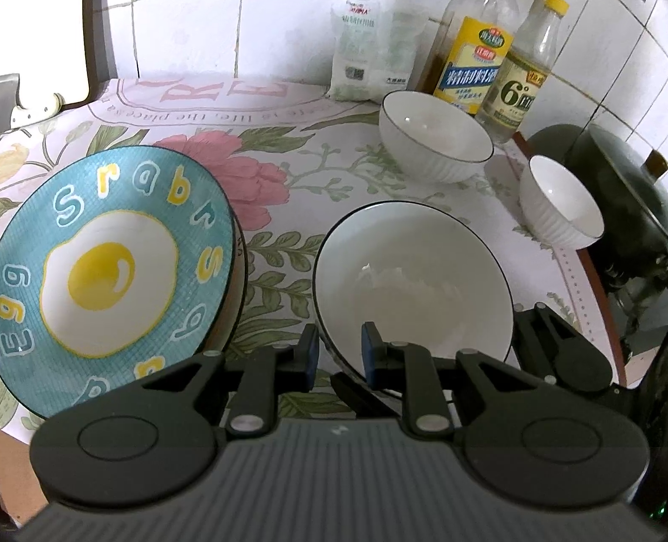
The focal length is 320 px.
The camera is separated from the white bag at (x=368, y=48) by 30 cm.
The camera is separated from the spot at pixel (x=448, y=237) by 19 cm.
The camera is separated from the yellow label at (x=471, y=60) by 29 cm.
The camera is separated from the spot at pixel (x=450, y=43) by 28 cm.
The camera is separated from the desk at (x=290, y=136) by 30 cm.
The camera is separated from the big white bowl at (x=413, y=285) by 20 cm.
